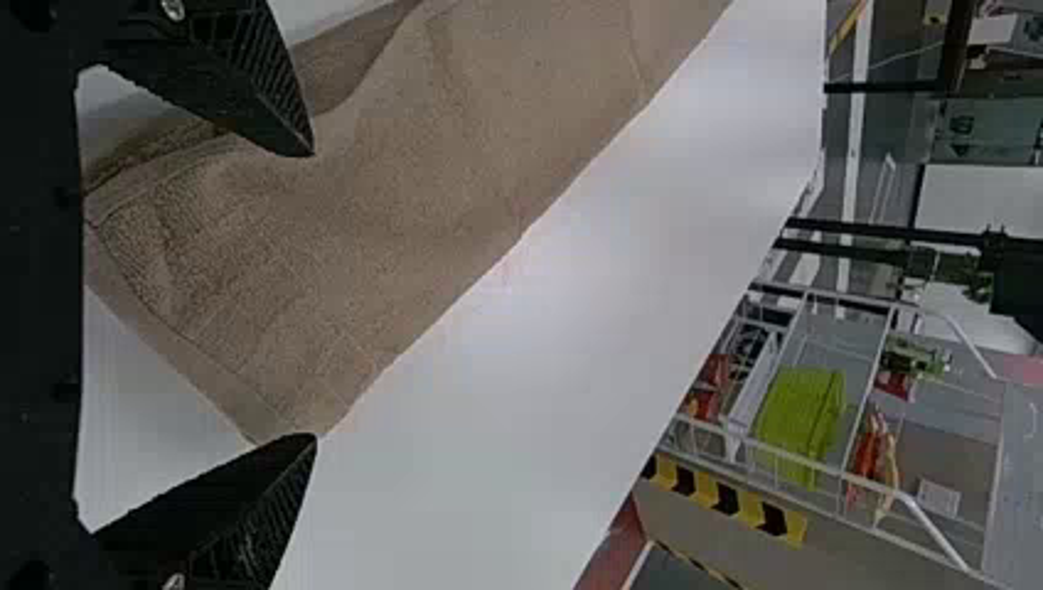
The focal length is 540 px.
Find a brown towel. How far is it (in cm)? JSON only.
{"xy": [276, 264], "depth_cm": 24.6}
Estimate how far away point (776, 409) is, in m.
1.723
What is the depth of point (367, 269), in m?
0.283
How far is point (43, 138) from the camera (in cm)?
8.6
